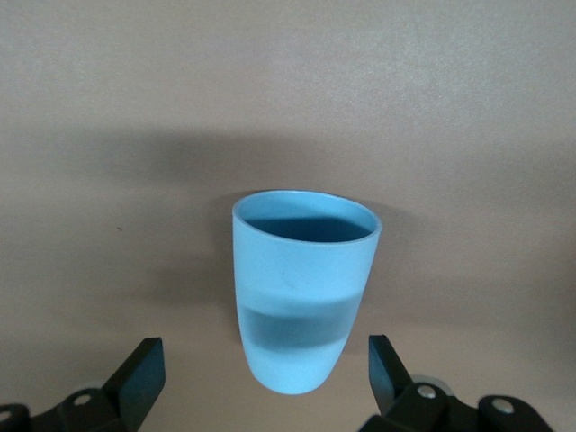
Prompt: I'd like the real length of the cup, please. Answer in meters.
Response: around 0.125 m

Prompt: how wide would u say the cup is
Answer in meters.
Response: around 0.073 m

